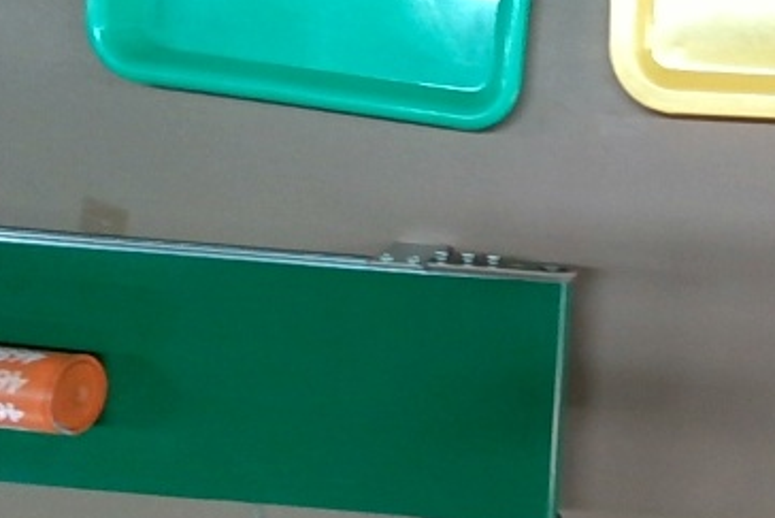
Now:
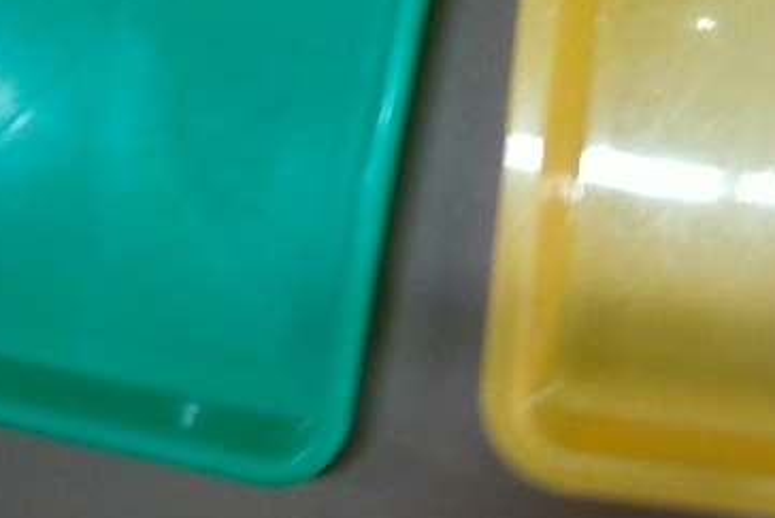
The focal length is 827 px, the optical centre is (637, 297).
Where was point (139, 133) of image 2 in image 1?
out of view
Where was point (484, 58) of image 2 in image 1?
out of view
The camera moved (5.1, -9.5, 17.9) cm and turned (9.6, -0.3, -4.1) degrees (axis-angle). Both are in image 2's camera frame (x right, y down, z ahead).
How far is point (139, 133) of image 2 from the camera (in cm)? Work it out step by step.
In image 1: out of view, so can't triangulate
Depth by eye ≈ 32.8 cm
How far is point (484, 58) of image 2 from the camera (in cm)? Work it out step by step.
In image 1: out of view, so can't triangulate
Depth by eye ≈ 32.1 cm
